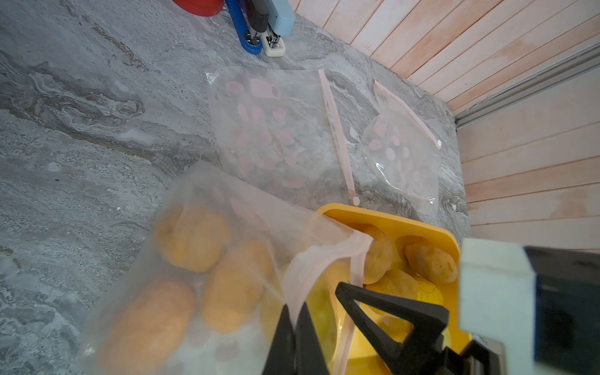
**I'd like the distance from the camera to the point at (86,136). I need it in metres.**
0.235 m

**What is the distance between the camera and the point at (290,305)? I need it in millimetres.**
84 mm

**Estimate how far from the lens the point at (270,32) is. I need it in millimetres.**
352 mm

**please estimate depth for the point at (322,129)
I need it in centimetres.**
39.4 cm

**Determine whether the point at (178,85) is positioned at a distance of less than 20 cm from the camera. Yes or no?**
no

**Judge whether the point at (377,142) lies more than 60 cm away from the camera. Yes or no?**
no

